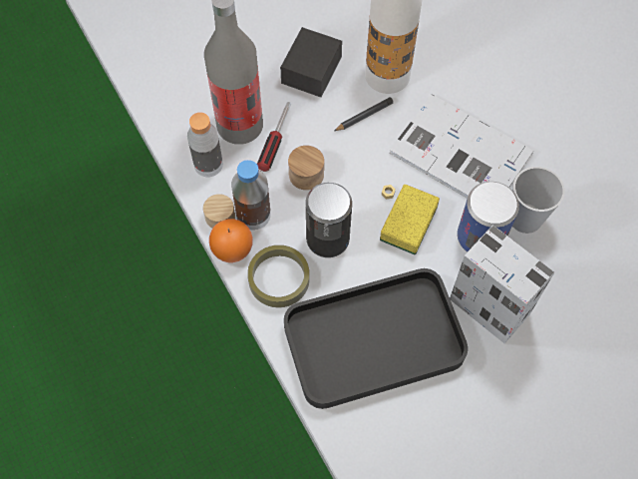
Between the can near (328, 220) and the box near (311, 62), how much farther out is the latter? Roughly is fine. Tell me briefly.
Estimated 21 cm.
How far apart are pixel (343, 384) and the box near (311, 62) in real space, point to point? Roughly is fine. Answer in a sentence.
I'd say 53 cm.
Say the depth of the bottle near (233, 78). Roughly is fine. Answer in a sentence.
It's 130 cm away.
